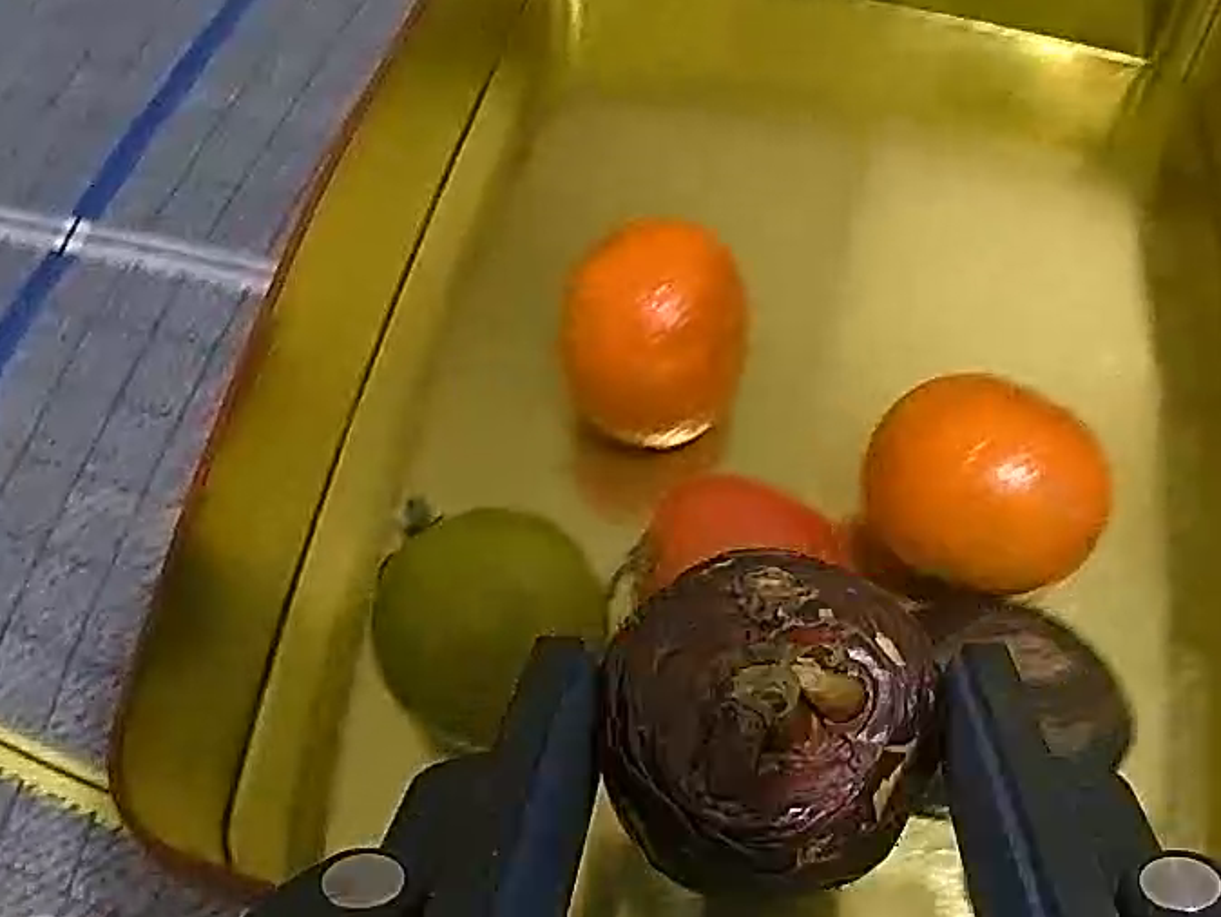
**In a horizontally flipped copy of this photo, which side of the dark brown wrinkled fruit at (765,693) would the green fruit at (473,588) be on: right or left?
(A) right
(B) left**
A

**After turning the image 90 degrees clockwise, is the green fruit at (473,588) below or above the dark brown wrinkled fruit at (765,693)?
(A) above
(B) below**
A

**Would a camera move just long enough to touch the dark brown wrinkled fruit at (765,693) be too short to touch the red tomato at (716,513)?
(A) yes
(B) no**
A

